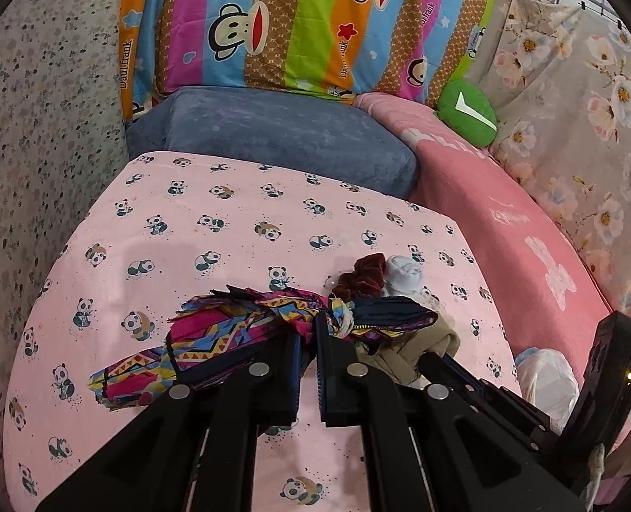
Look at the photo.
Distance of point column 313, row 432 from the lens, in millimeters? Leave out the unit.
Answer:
197
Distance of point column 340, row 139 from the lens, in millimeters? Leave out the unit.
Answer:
644
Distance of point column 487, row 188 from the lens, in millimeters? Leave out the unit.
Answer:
638
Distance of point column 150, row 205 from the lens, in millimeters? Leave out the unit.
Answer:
309
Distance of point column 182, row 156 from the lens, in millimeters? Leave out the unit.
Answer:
401
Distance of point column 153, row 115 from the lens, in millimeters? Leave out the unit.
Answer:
606
